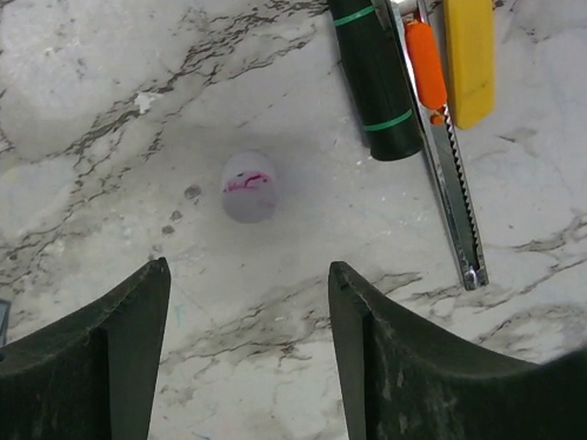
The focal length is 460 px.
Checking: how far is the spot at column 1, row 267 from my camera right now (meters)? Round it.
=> 0.18
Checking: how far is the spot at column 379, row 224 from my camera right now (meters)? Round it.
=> 0.19
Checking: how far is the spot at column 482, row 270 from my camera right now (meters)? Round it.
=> 0.20
